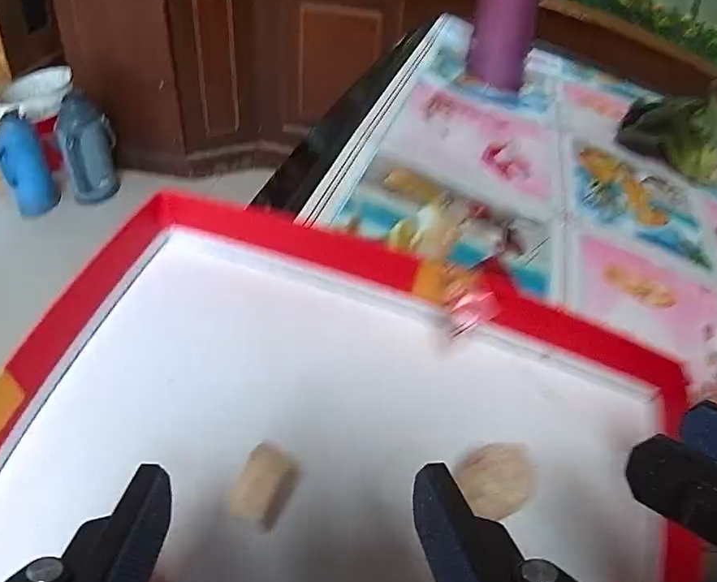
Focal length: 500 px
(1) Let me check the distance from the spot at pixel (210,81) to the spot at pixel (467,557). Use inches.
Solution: 58.4
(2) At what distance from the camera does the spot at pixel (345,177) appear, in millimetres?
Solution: 291
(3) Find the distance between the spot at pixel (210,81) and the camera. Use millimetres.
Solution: 1329
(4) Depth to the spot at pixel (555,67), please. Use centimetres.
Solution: 53.8
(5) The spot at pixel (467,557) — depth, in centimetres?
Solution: 7.8
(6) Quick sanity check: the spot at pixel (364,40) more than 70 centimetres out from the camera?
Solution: yep
